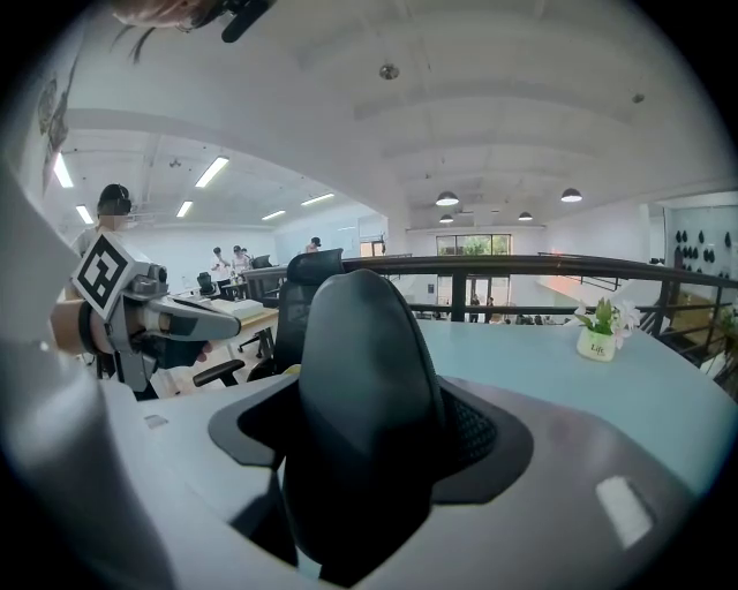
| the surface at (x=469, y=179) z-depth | 163 inches |
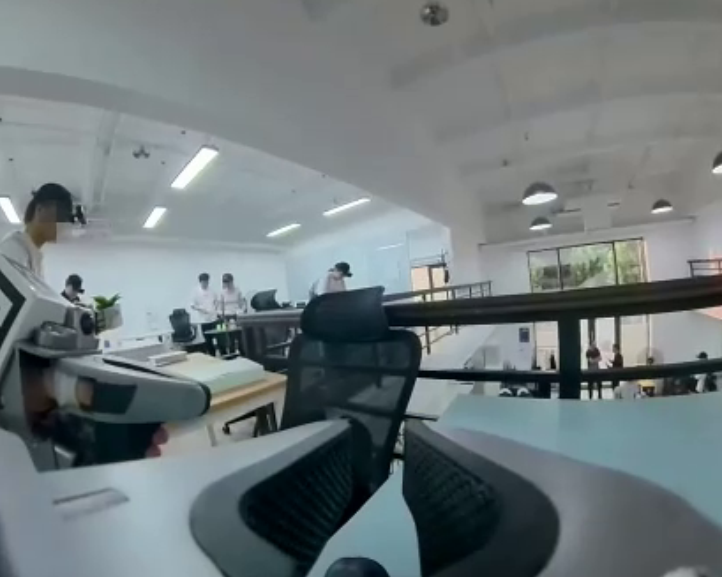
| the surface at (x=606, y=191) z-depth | 170 inches |
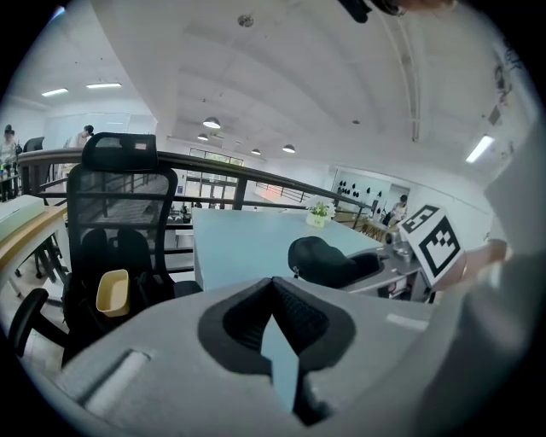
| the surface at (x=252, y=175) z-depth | 32 inches |
